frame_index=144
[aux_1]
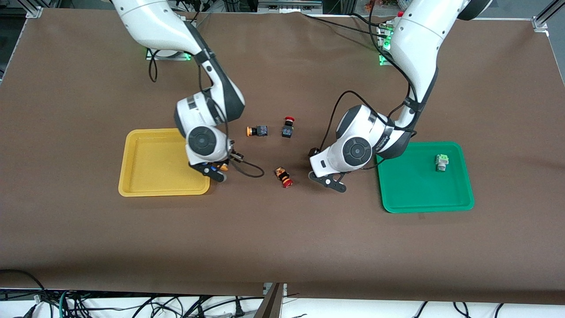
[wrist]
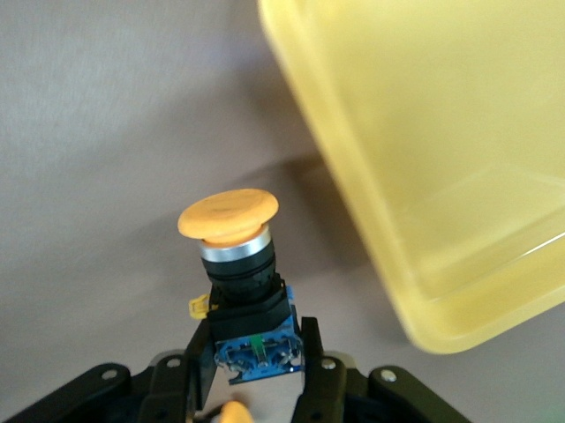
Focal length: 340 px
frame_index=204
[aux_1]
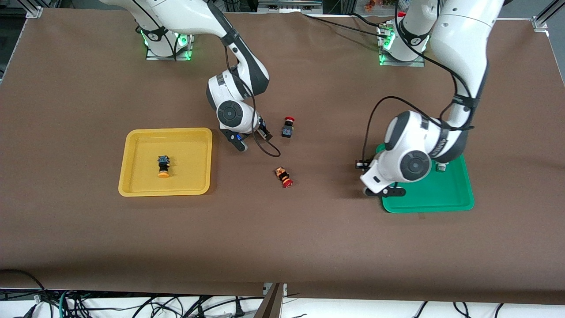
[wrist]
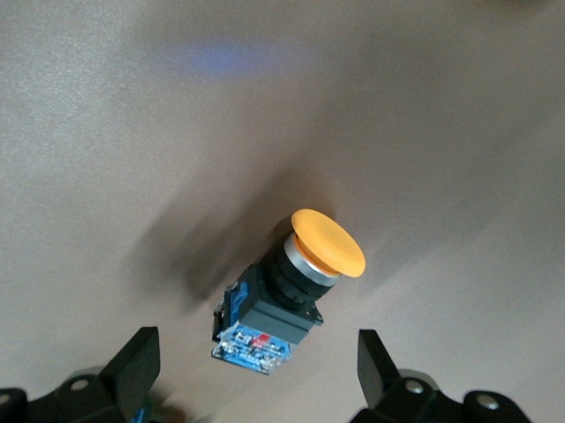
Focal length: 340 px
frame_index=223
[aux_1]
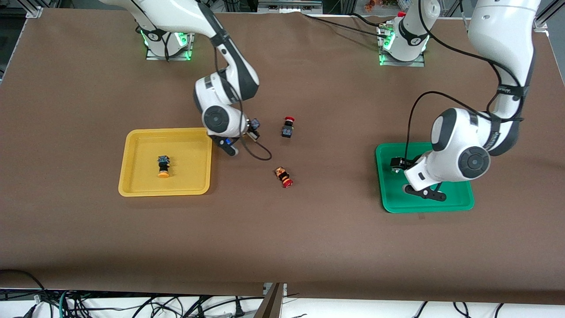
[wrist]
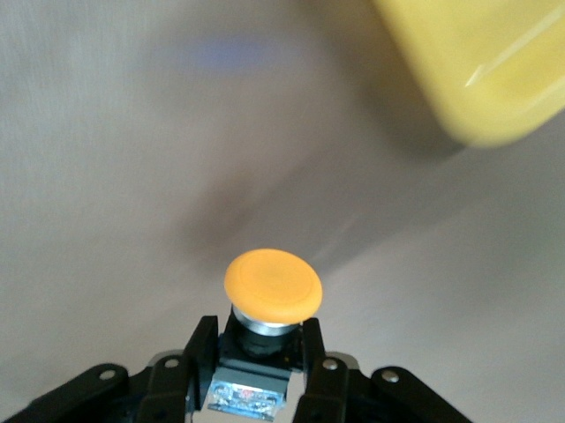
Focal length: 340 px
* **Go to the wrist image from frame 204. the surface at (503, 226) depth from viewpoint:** 0.185 metres
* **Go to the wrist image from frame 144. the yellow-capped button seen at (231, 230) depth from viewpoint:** 0.122 metres
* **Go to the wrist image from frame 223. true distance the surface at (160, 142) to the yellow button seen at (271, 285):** 0.085 metres
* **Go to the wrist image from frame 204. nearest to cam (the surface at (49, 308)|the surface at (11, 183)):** the surface at (11, 183)
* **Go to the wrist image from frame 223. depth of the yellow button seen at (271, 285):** 0.129 metres
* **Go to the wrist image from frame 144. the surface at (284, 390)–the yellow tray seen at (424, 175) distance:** 0.187 metres
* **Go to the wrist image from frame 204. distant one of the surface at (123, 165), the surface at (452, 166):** the surface at (452, 166)
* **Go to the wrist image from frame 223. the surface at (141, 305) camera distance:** 0.199 metres
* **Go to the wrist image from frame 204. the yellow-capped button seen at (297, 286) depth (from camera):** 0.137 metres
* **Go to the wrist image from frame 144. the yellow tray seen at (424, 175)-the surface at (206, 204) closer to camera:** the surface at (206, 204)
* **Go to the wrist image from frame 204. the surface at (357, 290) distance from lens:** 0.189 metres
